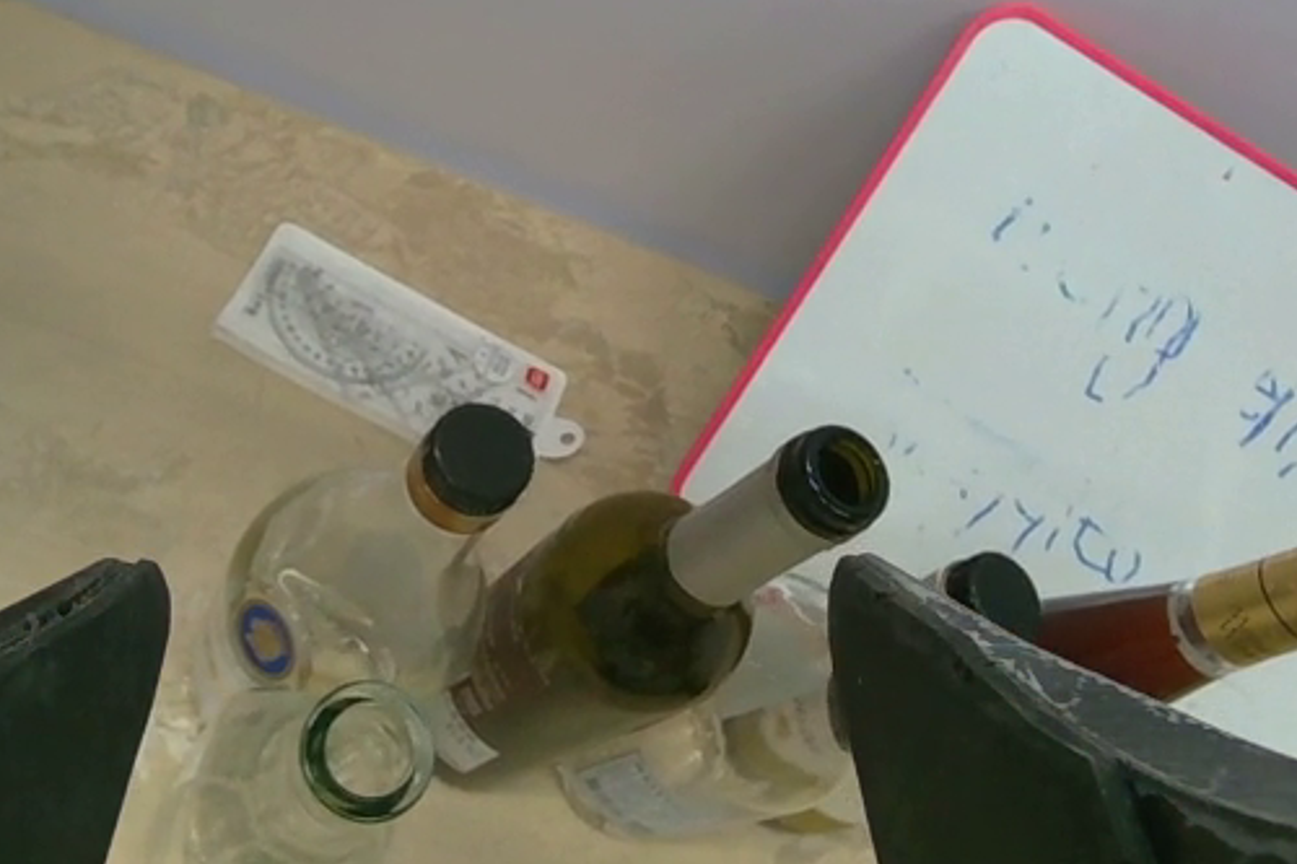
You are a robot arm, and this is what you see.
Jaw opening for the black cap at (475, 447)? Answer in a sentence. The real width of the black cap at (475, 447) is roughly 0.028 m.
closest to cam between the wine bottle at (613, 616) and the black cap at (475, 447)? Answer in a sentence. In this photo, of the wine bottle at (613, 616) and the black cap at (475, 447), the one closer to the camera is the black cap.
How far from the black cap at (475, 447) is the wine bottle at (613, 616)? Answer in a sentence. The distance of the wine bottle at (613, 616) from the black cap at (475, 447) is about 0.091 m.
